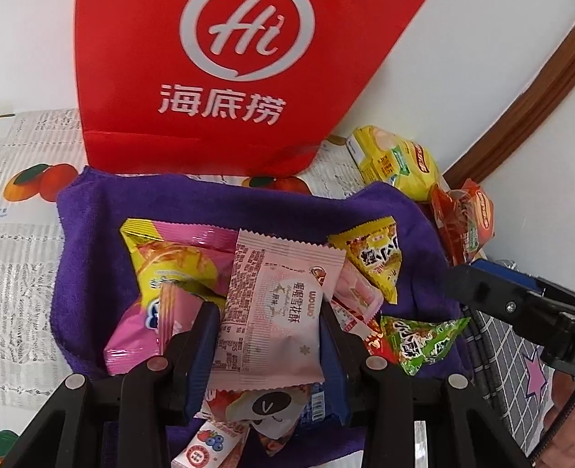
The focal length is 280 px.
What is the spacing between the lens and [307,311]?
0.363 ft

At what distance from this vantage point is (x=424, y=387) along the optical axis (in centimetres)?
7.0

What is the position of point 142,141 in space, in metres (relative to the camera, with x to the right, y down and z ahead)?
(-0.117, -0.077, 0.200)

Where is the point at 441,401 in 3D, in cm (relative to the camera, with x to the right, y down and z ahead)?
(4.6, 4.8, 6.3)

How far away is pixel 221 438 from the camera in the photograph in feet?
0.397

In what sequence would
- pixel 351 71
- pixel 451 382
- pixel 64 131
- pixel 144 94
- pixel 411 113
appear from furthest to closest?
pixel 411 113 > pixel 64 131 > pixel 351 71 > pixel 144 94 > pixel 451 382

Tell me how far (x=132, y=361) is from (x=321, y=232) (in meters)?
0.196

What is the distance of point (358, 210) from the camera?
0.913 ft

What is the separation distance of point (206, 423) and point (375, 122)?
0.439m

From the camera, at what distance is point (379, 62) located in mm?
186

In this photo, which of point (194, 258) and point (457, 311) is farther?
point (457, 311)

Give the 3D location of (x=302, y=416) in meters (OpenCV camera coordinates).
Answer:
(0.012, 0.121, 0.160)

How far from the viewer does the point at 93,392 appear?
0.060 m

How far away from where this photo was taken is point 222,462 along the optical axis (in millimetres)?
110

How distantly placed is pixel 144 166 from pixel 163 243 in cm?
11.4

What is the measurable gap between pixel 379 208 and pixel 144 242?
0.233 metres

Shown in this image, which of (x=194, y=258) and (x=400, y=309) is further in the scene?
(x=400, y=309)

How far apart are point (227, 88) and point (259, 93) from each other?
0.081 ft

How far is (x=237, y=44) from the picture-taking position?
0.488 feet

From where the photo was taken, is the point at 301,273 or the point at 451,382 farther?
the point at 301,273

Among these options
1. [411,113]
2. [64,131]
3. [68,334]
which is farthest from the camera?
[411,113]

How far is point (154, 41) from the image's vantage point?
129 mm

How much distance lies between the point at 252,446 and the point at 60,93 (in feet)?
1.257
